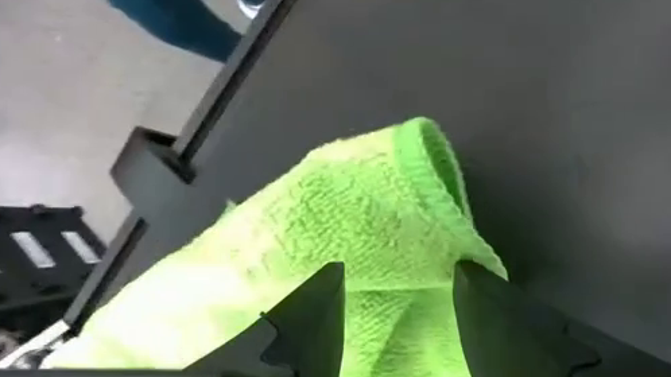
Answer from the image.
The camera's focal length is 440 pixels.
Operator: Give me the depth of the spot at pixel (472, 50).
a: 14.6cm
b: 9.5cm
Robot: a: 14.6cm
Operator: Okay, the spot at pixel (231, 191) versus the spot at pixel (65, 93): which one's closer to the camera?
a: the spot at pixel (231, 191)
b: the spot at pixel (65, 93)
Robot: a: the spot at pixel (231, 191)
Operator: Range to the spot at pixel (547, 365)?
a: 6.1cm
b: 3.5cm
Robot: a: 6.1cm
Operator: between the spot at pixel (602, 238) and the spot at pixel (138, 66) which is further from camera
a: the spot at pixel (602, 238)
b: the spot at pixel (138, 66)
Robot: b: the spot at pixel (138, 66)
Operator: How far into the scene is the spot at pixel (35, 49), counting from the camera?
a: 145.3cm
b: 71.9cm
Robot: a: 145.3cm
